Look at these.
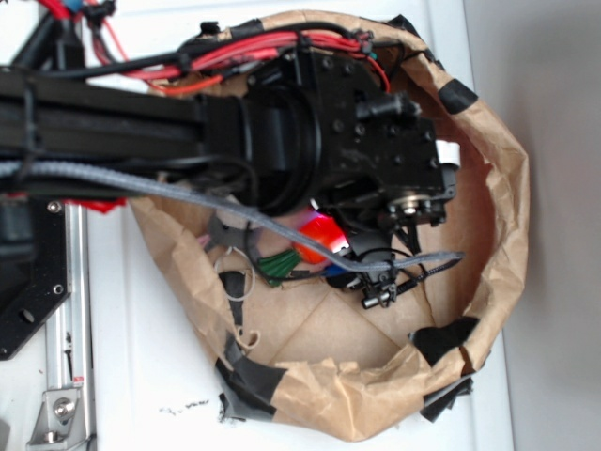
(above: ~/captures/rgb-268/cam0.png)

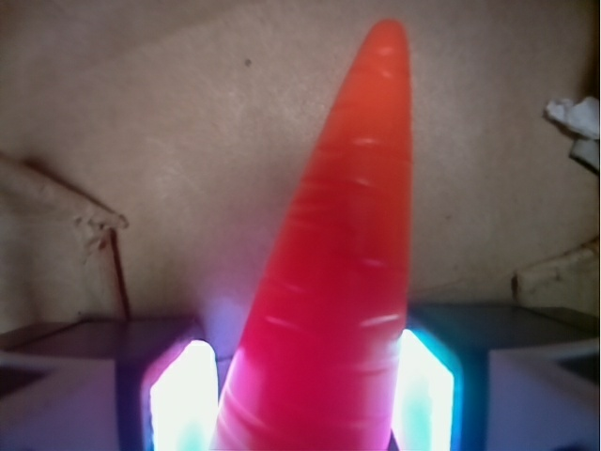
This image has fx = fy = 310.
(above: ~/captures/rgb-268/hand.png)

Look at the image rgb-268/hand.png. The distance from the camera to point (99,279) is 0.080 m.
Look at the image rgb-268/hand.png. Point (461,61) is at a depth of 0.073 m.
